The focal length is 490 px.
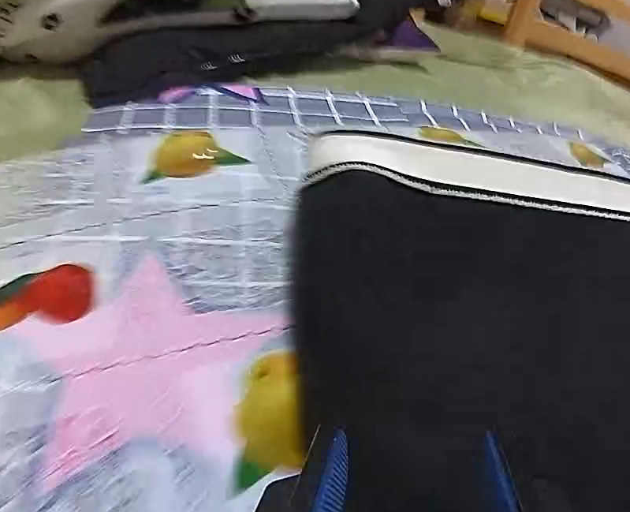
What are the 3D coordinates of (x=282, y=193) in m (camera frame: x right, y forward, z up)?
(-0.024, 0.350, 0.045)

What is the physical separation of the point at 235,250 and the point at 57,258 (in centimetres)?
11.4

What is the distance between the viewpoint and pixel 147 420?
0.195 metres

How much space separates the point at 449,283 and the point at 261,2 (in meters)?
0.461

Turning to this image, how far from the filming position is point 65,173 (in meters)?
0.338

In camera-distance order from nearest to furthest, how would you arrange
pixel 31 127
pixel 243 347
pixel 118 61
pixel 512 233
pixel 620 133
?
pixel 243 347
pixel 512 233
pixel 31 127
pixel 118 61
pixel 620 133

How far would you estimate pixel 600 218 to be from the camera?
291mm

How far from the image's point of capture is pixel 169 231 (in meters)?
0.303

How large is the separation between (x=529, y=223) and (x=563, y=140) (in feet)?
1.306

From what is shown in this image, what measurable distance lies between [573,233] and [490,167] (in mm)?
70

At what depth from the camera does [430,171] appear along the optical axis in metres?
0.291

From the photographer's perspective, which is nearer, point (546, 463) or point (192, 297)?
point (546, 463)

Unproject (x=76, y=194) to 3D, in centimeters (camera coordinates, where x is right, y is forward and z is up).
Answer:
(-17.4, 32.1, 4.8)

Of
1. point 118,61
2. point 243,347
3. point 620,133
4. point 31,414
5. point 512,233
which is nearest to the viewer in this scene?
point 31,414

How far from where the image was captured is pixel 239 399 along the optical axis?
211mm

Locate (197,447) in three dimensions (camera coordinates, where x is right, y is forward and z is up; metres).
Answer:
(-0.052, 0.188, -0.077)

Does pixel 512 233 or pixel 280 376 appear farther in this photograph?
pixel 512 233

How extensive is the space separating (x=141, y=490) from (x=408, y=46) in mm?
704

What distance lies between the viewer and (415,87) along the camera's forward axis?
635 millimetres

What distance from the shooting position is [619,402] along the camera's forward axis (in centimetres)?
18.6

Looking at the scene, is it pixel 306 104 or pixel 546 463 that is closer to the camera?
pixel 546 463

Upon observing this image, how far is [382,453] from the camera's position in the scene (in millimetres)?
173

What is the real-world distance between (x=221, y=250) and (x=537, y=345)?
0.188 m
